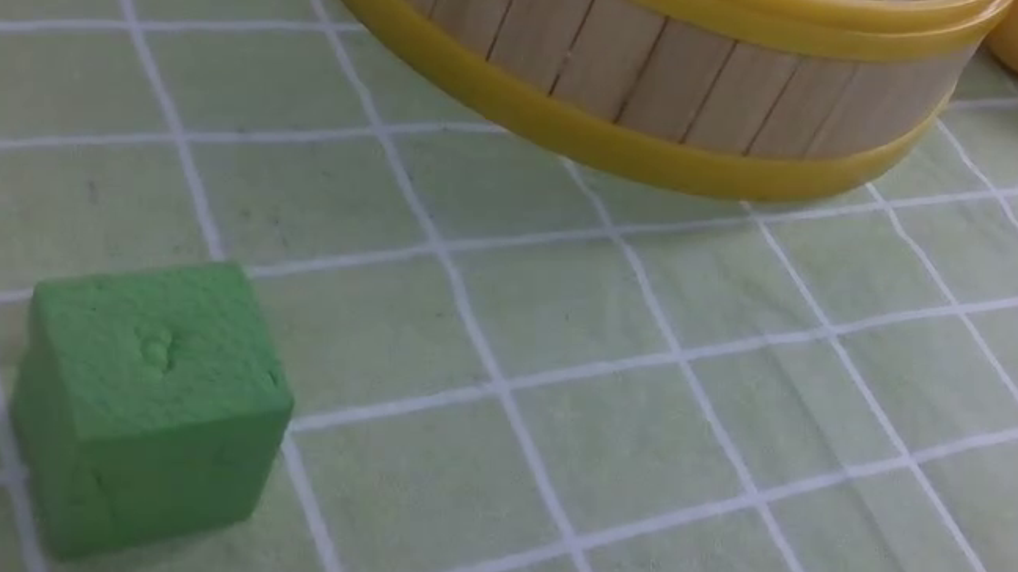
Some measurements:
- The green cube at pixel <154, 395> narrower than 8 cm? Write 1 for yes and 0 for no.
= 1
- Which way across the photo must the green cube at pixel <154, 395> be dragged so that it reaches the basket at pixel <720, 84>? Answer right or left.
= right
- If a person carried the green cube at pixel <154, 395> to the basket at pixel <720, 84>, would they be moving it farther from the camera or closer to the camera?
= farther
- Which direction on screen, down or up, brings the green cube at pixel <154, 395> to the basket at pixel <720, 84>?
= up
